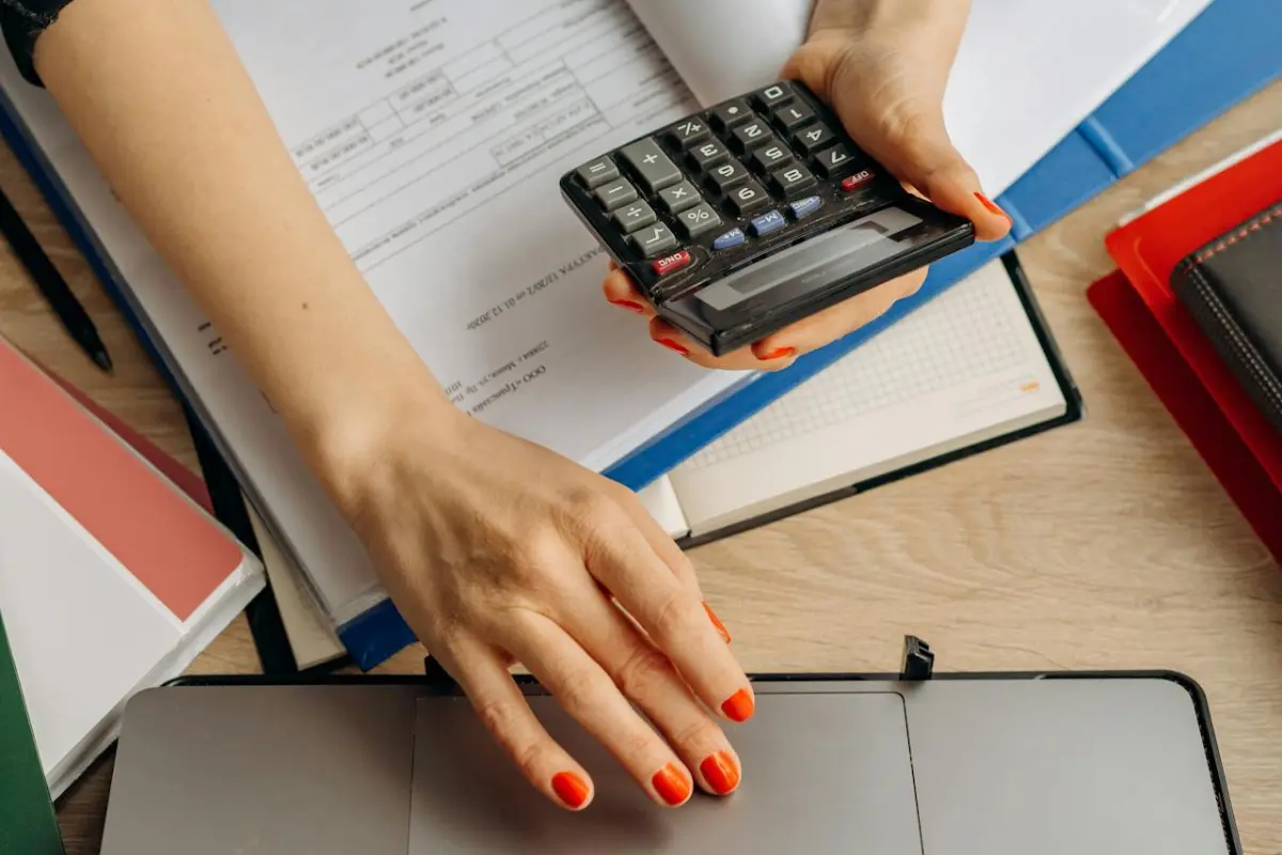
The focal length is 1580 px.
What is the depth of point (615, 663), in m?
0.475
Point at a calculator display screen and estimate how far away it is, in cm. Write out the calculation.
Position in the image: (815, 261)
Edges: (700, 301), (921, 219)
Apparent span = sqrt((921 - 700)**2 + (301 - 219)**2) = 236 px
Actual span ~ 6.9 cm
Depth = focal length * actual span / apparent span = 1580 * 6.9 / 236 = 46.2 cm
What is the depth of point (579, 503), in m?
0.477
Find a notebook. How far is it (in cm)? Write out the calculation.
Position in the image: (884, 412)
Edges: (660, 519), (1049, 335)
Apparent span = sqrt((1049 - 660)**2 + (519 - 335)**2) = 430 px
Actual span ~ 14.8 cm
Depth = focal length * actual span / apparent span = 1580 * 14.8 / 430 = 54.4 cm
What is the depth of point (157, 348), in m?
0.530
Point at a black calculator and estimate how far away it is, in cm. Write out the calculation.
Position in the image: (756, 216)
Edges: (572, 207), (972, 227)
Apparent span = sqrt((972 - 572)**2 + (227 - 207)**2) = 400 px
Actual span ~ 12.3 cm
Depth = focal length * actual span / apparent span = 1580 * 12.3 / 400 = 48.6 cm
